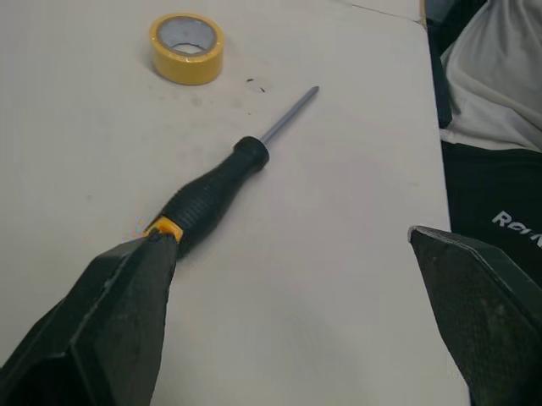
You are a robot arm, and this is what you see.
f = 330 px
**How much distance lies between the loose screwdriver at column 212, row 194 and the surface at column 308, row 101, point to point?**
About 4.3 in.

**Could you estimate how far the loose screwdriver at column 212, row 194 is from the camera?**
About 6.6 in.

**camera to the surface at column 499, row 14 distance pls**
About 23.0 in.

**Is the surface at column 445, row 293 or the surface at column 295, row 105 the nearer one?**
The surface at column 445, row 293.

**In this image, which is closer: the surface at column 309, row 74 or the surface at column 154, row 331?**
The surface at column 154, row 331.

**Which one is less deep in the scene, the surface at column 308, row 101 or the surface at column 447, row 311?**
The surface at column 447, row 311.

